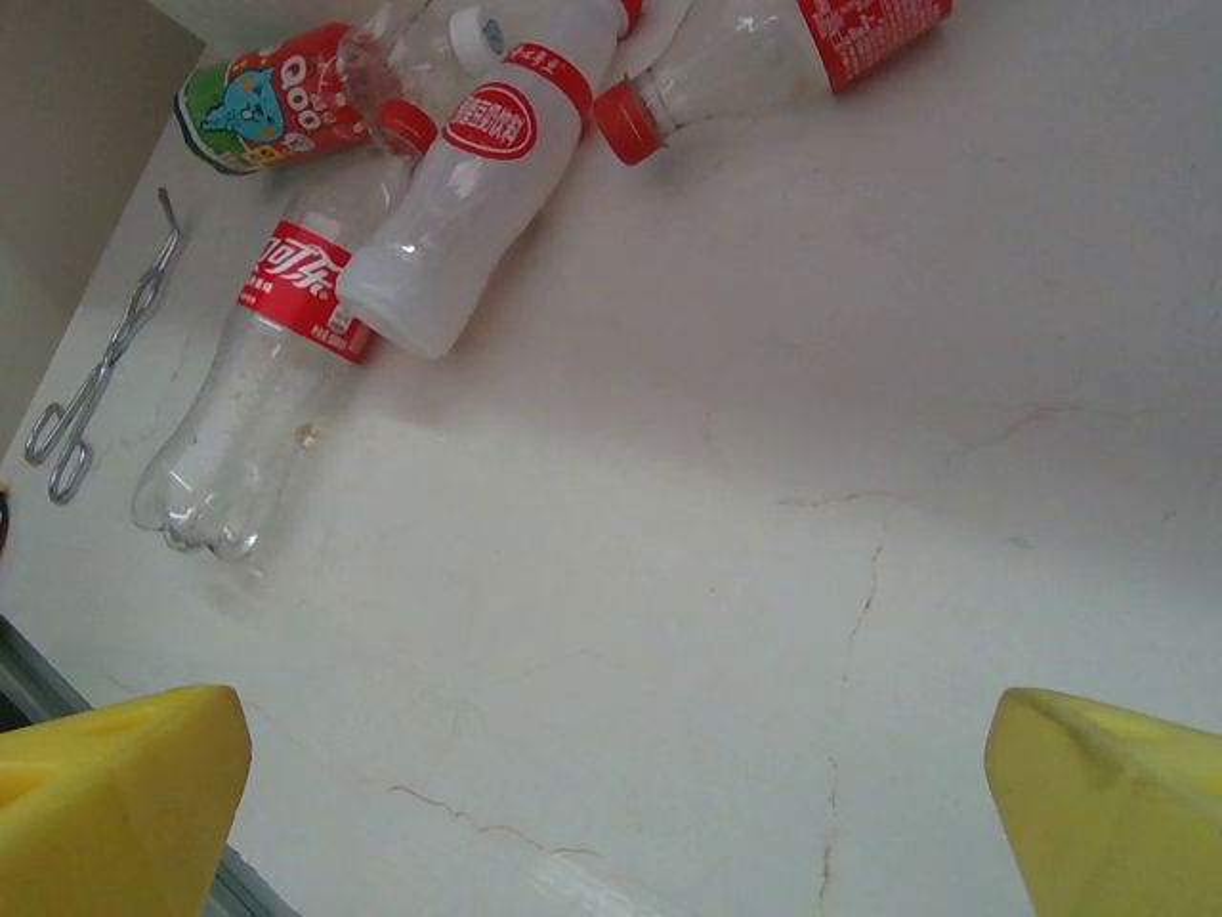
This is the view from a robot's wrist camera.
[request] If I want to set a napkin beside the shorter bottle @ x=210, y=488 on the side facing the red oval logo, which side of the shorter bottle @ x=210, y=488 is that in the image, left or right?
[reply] right
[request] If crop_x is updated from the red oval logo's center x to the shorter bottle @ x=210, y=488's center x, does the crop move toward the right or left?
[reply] left
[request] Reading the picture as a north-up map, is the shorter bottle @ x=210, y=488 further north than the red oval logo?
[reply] no
